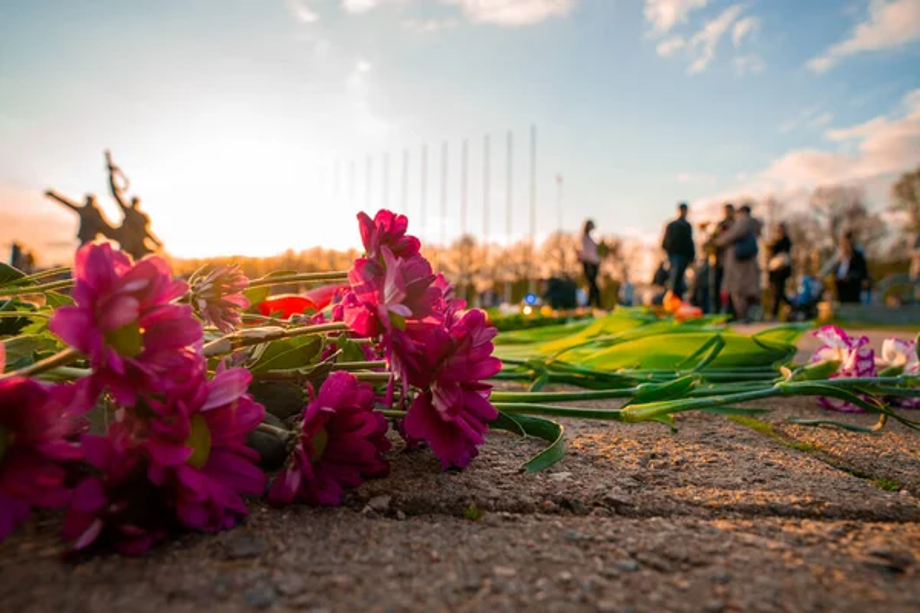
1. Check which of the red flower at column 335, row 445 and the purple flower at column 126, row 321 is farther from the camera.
red flower
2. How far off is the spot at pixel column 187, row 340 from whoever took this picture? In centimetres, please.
28.3
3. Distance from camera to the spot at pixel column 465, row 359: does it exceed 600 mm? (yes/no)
No.
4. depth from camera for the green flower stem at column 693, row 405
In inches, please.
18.5
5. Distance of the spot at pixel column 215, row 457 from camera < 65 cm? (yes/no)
Yes.
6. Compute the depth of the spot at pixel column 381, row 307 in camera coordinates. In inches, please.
12.4
